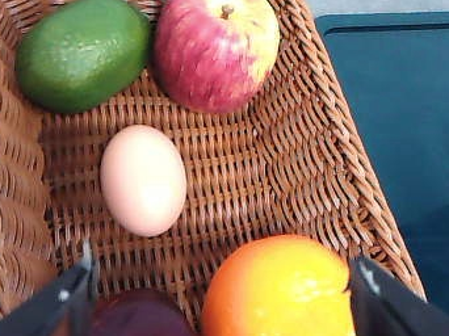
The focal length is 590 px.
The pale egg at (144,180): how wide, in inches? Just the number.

1.7

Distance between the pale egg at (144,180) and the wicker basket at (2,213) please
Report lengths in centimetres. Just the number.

6.9

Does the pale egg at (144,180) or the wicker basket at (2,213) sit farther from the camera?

pale egg

